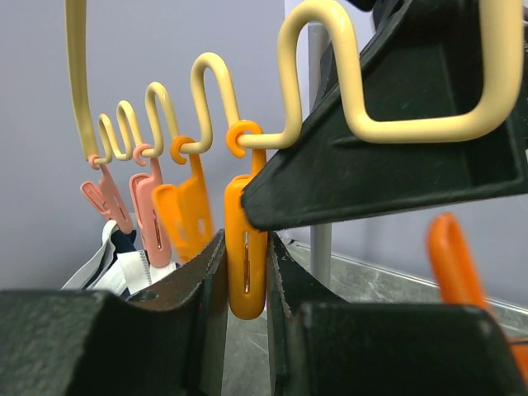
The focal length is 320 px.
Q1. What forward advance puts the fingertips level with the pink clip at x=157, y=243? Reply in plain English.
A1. In the pointing direction, the distance still to close between the jaws and the pink clip at x=157, y=243 is 21 millimetres.

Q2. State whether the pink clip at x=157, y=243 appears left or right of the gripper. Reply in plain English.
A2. Horizontally, the pink clip at x=157, y=243 is offset from the gripper to the left.

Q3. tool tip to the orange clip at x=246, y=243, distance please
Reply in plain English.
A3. The separation between the fingertips and the orange clip at x=246, y=243 measures 32 millimetres.

